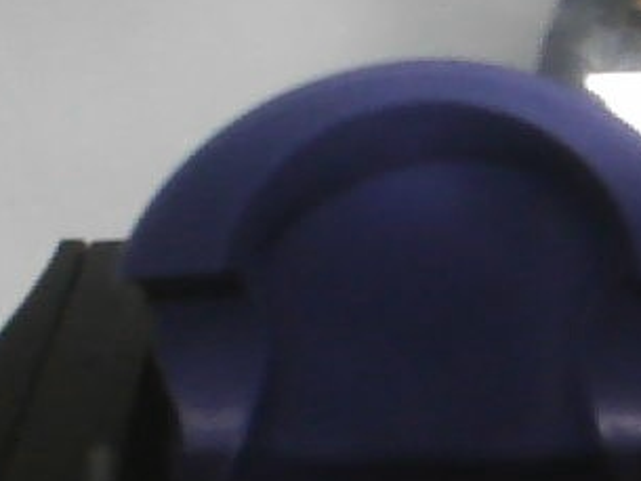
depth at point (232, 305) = 10 cm
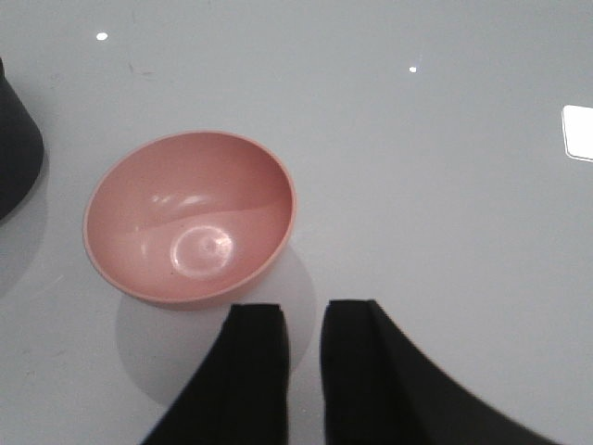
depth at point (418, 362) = 9 cm
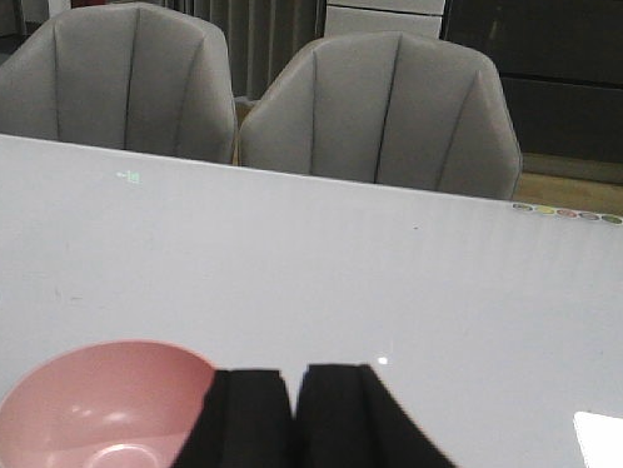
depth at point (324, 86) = 114 cm
